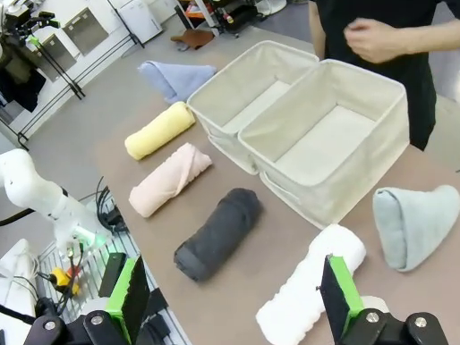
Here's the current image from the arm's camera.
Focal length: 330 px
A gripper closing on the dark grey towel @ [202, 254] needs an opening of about 3.0 inches.
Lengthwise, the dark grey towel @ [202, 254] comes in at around 8.3 inches.
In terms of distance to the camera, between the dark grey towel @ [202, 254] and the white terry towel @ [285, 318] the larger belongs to the dark grey towel.
